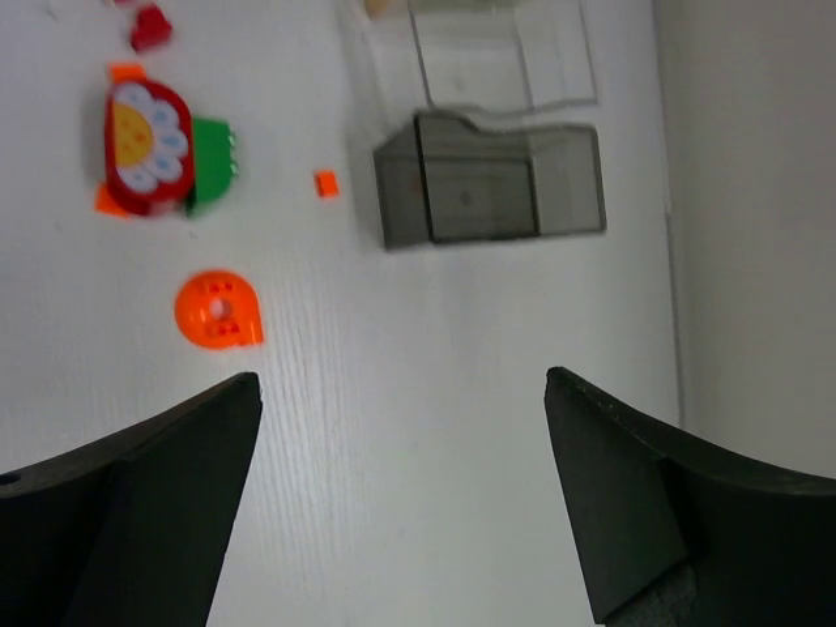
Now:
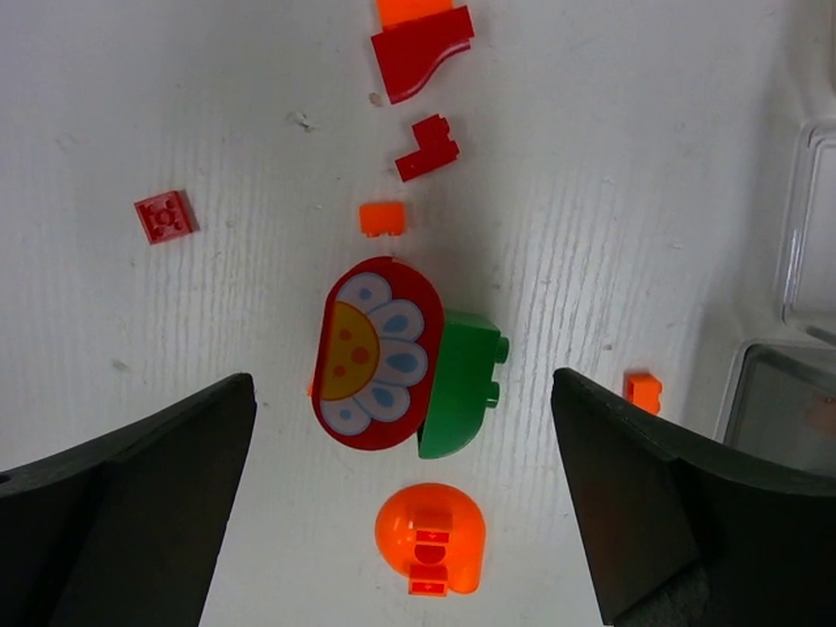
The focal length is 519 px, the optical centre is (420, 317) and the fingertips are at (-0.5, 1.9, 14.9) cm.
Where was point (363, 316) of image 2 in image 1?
[136, 112]
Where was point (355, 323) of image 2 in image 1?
[131, 116]
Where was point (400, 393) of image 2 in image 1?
[173, 162]
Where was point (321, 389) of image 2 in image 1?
[115, 161]
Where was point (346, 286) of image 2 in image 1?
[119, 92]
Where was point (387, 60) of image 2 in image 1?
out of view
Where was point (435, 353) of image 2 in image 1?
[190, 135]
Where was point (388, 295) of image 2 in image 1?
[151, 99]
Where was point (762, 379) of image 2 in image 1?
[386, 169]
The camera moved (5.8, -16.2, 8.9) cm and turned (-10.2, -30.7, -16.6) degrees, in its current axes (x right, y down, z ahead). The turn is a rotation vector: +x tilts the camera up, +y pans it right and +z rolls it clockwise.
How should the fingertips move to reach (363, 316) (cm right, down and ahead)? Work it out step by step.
Match in image 1: (136, 112)
Lens distortion: small
Without the rotation = (136, 112) rotated by (10.2, 30.7, 16.6) degrees = (505, -10)
Shift in y = -10 - 316 = -326 px
Pixels from centre = -10 - 317 = -327 px
Depth = (focal length * move down - pixels from centre * move ahead) / shift = (519 * (-16.2) - (-327) * 8.9) / (-326) = (-8407.8 - (-2910.3)) / (-326) = -5497.5 / (-326) = 16.9 cm
Right of the camera = (x - centre x) * depth / focal length = (363 - 420) * 16.9 / 519 = -1.9 cm
Down from the camera = (y - centre y) * depth / focal length = (316 - 317) * 16.9 / 519 = 0.0 cm
From the fingertips = (right, down, depth) - fingertips = (-1.9, 0.0, 16.9) - (-0.5, 1.9, 14.9) = (-1.4, -1.9, 2.0) cm
Between the fingers? no
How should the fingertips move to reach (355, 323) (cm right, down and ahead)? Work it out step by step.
Match in image 1: (131, 116)
Lens distortion: small
Without the rotation = (131, 116) rotated by (10.2, 30.7, 16.6) degrees = (499, -6)
Shift in y = -6 - 323 = -329 px
Pixels from centre = -6 - 317 = -323 px
Depth = (focal length * move down - pixels from centre * move ahead) / shift = (519 * (-16.2) - (-323) * 8.9) / (-329) = (-8407.8 - (-2874.7)) / (-329) = -5533.1 / (-329) = 16.8 cm
Right of the camera = (x - centre x) * depth / focal length = (355 - 420) * 16.8 / 519 = -2.1 cm
Down from the camera = (y - centre y) * depth / focal length = (323 - 317) * 16.8 / 519 = 0.2 cm
From the fingertips = (right, down, depth) - fingertips = (-2.1, 0.2, 16.8) - (-0.5, 1.9, 14.9) = (-1.6, -1.7, 1.9) cm
Between the fingers? no
